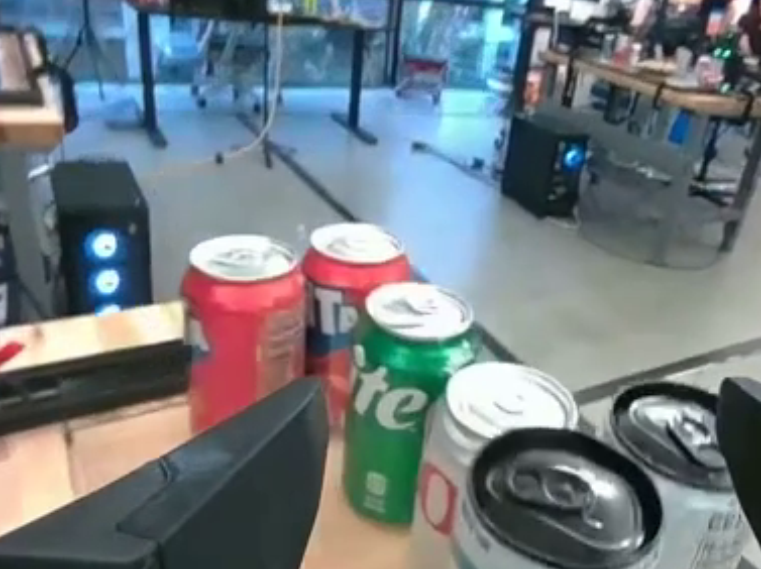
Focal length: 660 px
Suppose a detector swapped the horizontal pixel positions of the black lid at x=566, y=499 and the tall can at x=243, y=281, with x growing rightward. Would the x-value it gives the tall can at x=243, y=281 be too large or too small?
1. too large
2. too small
1
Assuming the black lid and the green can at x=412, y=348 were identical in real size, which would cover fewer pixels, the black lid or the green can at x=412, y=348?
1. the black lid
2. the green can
2
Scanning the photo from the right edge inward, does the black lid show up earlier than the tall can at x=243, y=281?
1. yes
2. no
1
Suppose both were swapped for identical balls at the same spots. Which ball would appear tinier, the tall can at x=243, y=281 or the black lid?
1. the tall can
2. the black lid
1
